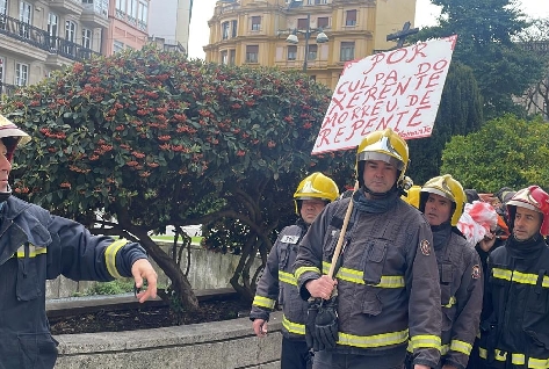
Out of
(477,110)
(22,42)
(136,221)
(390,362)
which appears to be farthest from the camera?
(22,42)

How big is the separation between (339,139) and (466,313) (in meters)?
1.70

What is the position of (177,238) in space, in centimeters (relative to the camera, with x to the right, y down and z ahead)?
(-105, 58, 736)

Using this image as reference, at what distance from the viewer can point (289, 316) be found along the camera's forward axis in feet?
15.5

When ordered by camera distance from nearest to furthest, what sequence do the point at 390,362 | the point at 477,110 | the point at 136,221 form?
the point at 390,362
the point at 136,221
the point at 477,110

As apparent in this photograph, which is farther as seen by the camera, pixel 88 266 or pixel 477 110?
pixel 477 110

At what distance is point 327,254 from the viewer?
393 centimetres

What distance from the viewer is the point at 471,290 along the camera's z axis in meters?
4.43

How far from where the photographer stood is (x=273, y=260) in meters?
5.08

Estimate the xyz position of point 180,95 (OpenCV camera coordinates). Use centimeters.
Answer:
(-83, -79, 612)

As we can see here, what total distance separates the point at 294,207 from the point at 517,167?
62.7ft

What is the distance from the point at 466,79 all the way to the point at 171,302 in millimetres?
20332

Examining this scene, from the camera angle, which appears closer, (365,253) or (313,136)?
(365,253)

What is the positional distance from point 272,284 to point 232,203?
2.52 metres

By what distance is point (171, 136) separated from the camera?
5.88 metres

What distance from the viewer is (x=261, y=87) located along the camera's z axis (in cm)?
674

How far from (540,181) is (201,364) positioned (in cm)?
2211

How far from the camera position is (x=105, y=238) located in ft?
9.95

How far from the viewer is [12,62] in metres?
35.2

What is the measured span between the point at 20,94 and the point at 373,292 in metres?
3.85

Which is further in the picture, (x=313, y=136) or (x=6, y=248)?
(x=313, y=136)

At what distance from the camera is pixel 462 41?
36418 mm

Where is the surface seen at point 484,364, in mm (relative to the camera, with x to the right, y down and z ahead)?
(1457, 1252, 4716)
